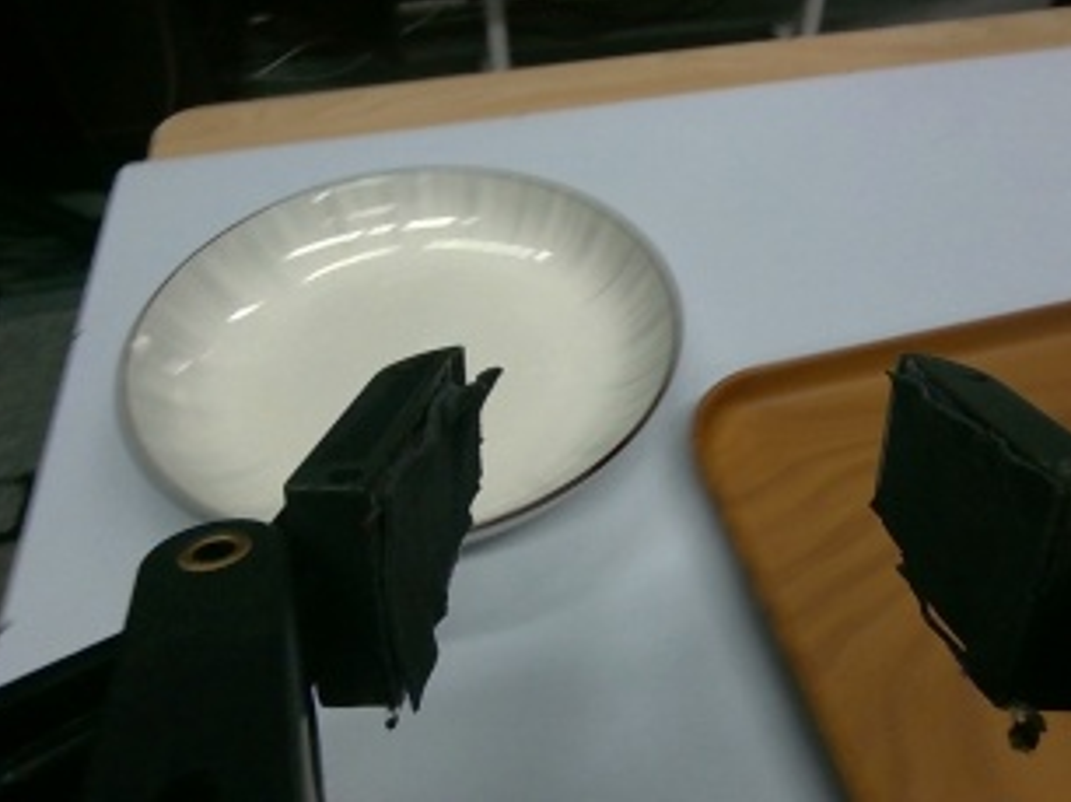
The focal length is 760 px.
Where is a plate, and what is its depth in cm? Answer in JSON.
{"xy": [400, 264], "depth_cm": 30.6}
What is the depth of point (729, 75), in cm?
49.0
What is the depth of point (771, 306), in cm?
30.8
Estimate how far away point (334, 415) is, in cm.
25.9
